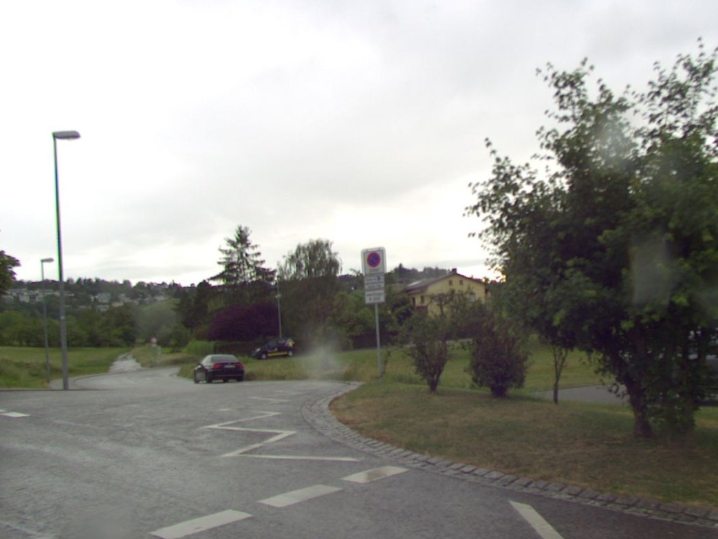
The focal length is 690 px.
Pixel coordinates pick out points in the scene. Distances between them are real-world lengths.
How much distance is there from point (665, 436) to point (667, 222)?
2.81 meters

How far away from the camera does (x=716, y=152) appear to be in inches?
227

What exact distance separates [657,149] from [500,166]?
1421 mm

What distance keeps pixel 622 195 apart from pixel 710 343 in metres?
1.60

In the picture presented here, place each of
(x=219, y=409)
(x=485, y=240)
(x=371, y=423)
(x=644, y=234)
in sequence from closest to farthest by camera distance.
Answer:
(x=644, y=234), (x=485, y=240), (x=371, y=423), (x=219, y=409)

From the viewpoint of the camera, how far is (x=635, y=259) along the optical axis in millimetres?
6741

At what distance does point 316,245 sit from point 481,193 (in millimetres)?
68096

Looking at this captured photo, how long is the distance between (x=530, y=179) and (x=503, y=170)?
34 centimetres

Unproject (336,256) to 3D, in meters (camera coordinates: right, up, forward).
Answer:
(-2.41, 1.35, 77.00)

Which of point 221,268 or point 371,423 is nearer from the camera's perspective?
point 371,423

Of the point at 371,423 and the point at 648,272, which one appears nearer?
the point at 648,272

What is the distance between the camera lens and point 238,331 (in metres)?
68.5

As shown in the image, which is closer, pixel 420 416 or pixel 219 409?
pixel 420 416

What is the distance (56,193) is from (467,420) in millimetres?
17439

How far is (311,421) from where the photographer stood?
1038 cm

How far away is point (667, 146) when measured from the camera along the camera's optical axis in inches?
254

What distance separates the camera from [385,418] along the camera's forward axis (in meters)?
10.2

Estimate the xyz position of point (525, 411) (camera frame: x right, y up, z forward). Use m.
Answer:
(2.51, -2.06, 10.05)

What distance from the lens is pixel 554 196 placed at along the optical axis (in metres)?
6.71

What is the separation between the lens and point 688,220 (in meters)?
5.92

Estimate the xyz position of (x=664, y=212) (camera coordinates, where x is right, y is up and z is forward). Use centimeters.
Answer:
(265, 48, 587)

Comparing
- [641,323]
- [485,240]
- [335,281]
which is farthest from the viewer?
[335,281]

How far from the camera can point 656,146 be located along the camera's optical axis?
6.69 meters
